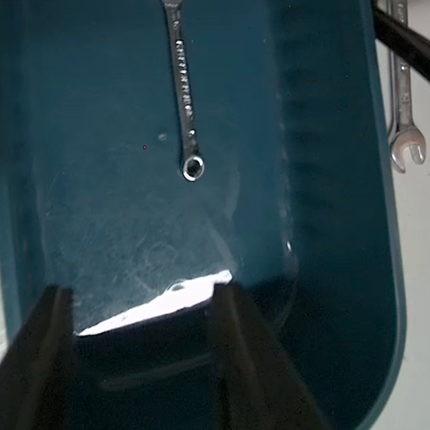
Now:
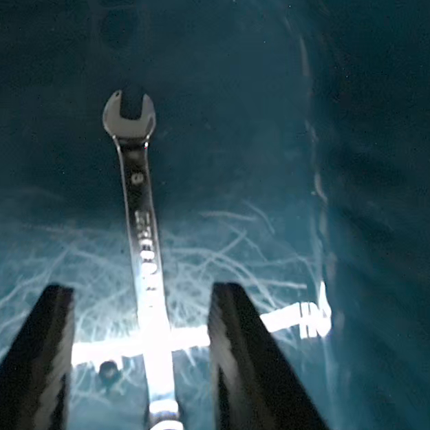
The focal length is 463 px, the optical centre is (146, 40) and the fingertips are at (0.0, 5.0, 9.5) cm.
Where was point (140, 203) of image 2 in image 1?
[178, 38]
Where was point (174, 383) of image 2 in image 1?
[195, 136]
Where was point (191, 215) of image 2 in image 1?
[202, 48]
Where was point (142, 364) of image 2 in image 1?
[179, 127]
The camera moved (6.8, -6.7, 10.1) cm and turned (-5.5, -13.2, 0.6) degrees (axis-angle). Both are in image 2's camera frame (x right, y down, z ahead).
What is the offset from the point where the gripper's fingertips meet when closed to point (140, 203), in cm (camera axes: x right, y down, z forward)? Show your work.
In image 1: (178, 38)
Lens distortion: small
Without the rotation = (178, 38) rotated by (5.5, 13.2, -0.6) degrees = (289, -9)
Disparity in y = -9 − 203 = -212 px
Pixels from centre = -9 − 40 = -49 px
Depth = (focal length × move down − pixels from centre × move ahead) ÷ disparity = (463 × (-6.7) − (-49) × 10.1) ÷ (-212) = (-3102.1 − (-494.9)) ÷ (-212) = -2607.2 ÷ (-212) = 12.3 cm
Right of the camera ≈ -0.2 cm
Down from the camera ≈ 4.1 cm
From the fingertips = (right, down, depth) − fingertips = (-0.2, 4.1, 12.3) − (0.0, 5.0, 9.5) = (-0.2, -0.9, 2.8) cm
Would closing now pinch that exact spot? no
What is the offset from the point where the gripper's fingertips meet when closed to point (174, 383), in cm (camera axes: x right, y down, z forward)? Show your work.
In image 1: (195, 136)
Lens distortion: small
Without the rotation = (195, 136) rotated by (5.5, 13.2, -0.6) degrees = (307, 93)
Disparity in y = 93 − 383 = -290 px
Pixels from centre = 93 − 40 = 53 px
Depth = (focal length × move down − pixels from centre × move ahead) ÷ disparity = (463 × (-6.7) − 53 × 10.1) ÷ (-290) = (-3102.1 − 535.3) ÷ (-290) = -3637.4 ÷ (-290) = 12.5 cm
Right of the camera ≈ 0.8 cm
Down from the camera ≈ 8.7 cm
From the fingertips = (right, down, depth) − fingertips = (0.8, 8.7, 12.5) − (0.0, 5.0, 9.5) = (0.8, 3.7, 3.0) cm
Would closing now pinch that exact spot? no
